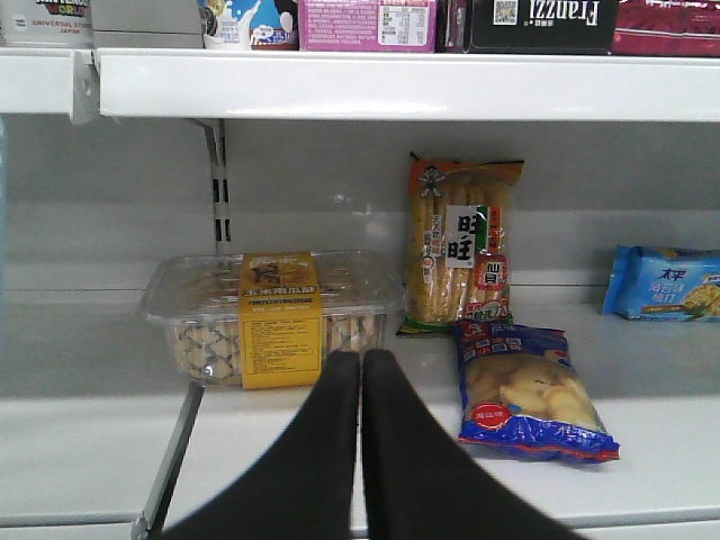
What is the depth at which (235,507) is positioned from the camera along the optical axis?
0.210ft

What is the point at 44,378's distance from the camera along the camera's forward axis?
1.791 feet

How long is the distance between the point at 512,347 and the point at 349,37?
332mm

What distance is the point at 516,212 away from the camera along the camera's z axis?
27.64 inches

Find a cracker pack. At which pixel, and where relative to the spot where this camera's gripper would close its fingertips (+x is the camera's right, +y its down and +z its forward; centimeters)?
[461, 242], offset (11.5, -4.2, 51.3)

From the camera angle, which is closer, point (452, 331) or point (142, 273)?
point (452, 331)

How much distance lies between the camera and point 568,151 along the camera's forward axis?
680 millimetres

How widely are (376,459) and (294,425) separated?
0.014 metres

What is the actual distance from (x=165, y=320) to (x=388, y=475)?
17.42 inches

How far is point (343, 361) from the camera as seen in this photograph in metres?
0.110

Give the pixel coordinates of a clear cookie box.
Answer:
(275,317)

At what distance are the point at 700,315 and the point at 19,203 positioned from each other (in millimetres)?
821

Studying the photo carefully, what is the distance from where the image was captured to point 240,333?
0.486 metres

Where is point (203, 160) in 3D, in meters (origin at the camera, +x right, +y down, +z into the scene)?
(-0.183, -0.109, 0.650)

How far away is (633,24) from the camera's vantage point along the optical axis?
362 millimetres

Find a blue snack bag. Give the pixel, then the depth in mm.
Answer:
(530, 388), 475 mm

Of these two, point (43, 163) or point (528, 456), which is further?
point (43, 163)

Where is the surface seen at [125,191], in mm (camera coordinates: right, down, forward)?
(-275, -72, 657)

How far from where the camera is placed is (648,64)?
0.890 feet

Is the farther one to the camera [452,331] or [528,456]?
[452,331]
